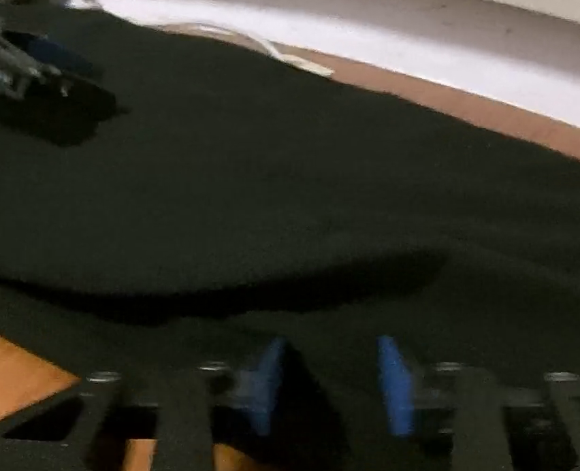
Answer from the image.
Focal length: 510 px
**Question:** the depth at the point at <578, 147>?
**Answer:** 31.4 centimetres

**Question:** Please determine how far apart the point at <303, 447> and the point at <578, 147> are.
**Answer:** 29.7 centimetres

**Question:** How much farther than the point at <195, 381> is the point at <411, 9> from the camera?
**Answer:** 29.7 centimetres

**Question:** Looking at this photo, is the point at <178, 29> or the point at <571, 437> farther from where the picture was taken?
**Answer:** The point at <178, 29>

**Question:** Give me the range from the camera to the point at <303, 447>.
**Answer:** 12.7 centimetres

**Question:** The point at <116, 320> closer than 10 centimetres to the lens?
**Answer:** No

